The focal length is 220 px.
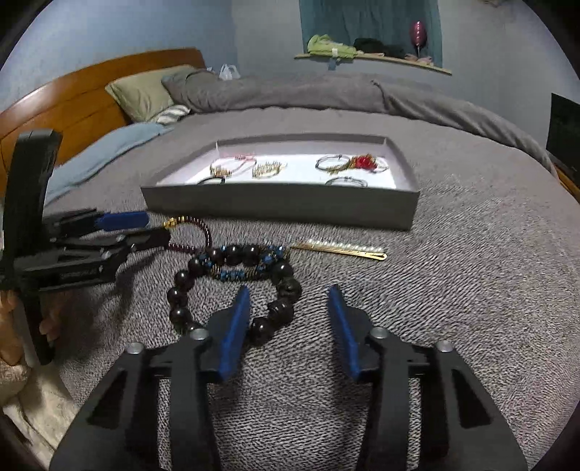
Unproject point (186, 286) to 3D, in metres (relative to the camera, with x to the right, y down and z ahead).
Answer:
(-0.067, 0.033, 0.138)

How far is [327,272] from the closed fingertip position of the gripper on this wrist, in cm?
3.1

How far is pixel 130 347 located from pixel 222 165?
1.071 ft

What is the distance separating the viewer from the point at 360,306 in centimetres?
11.7

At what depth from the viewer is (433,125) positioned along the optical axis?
0.511 meters

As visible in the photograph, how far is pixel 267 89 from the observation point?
775 millimetres

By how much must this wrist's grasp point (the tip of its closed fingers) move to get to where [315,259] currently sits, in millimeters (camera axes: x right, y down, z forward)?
(18, -22, 21)

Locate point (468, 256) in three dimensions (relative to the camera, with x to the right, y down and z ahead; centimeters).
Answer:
(13.9, 1.5, 12.8)

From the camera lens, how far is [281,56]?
5.796 ft

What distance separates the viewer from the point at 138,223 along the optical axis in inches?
7.64

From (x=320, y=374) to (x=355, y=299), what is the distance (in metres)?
0.047

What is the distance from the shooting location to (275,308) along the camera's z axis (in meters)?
0.114

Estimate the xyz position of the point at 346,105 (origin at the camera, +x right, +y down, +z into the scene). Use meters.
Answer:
(0.206, -0.458, 0.661)

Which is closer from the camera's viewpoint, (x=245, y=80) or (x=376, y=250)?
(x=376, y=250)

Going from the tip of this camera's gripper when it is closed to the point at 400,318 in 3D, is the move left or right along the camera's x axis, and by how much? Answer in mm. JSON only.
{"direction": "right", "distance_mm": 62}

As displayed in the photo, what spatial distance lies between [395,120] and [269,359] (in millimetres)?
684

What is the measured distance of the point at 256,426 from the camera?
0.267 ft

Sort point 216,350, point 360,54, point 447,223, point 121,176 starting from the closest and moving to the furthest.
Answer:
1. point 216,350
2. point 447,223
3. point 121,176
4. point 360,54

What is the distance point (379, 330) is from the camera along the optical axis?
74 mm

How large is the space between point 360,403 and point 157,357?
0.312ft

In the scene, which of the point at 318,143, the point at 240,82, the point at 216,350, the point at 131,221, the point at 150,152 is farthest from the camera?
the point at 240,82

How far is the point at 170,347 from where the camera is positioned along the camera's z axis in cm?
6.9

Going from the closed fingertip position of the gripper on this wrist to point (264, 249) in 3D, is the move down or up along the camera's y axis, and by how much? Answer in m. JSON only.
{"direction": "up", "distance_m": 0.028}

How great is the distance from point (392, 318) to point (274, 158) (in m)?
0.289

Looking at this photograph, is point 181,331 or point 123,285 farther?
point 123,285

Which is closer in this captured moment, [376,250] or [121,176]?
[376,250]
